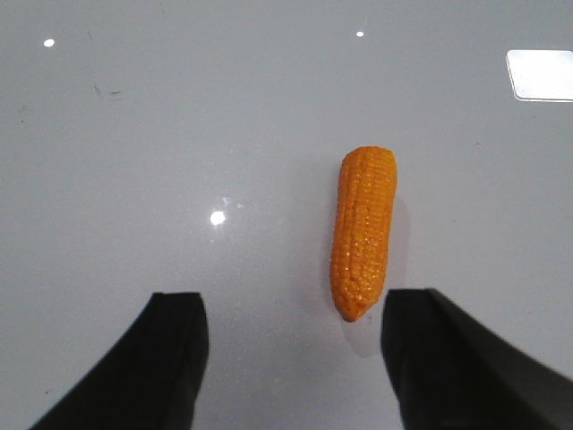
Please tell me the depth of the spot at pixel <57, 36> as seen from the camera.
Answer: 500 millimeters from the camera.
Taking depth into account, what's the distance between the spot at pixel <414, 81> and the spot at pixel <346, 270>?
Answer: Somewhere around 230 millimeters.
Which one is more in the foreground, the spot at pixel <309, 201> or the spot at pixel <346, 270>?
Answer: I'd say the spot at pixel <346, 270>.
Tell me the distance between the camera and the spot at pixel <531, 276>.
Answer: Estimated at 321 millimeters.
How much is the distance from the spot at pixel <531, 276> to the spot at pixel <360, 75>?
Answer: Around 239 millimeters, point to point.
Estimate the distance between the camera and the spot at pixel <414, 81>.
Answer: Depth: 432 millimeters.
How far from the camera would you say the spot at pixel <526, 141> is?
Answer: Around 385 millimeters.
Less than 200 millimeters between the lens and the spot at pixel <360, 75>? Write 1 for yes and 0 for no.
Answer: 0
